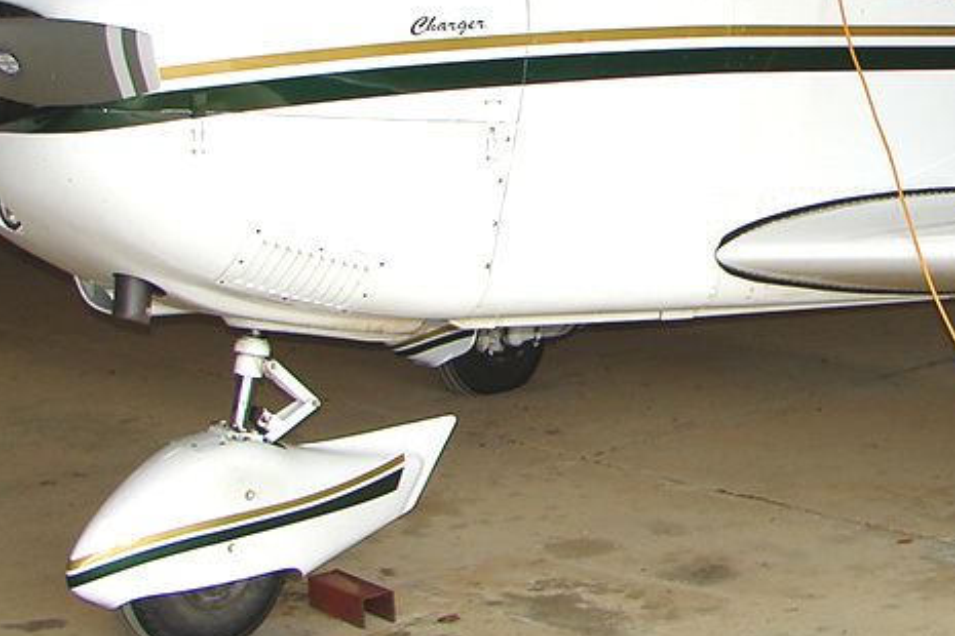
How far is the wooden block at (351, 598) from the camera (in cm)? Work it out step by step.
Opposite edges: (307, 580), (396, 617)
True size ≈ 20.5 cm
Size in pixels = √((396 - 307)² + (617 - 580)²) = 96 px
Focal length ≈ 1910 px
Depth = focal length × true size / size in pixels = 1910 × 20.5 / 96 = 407.9 cm
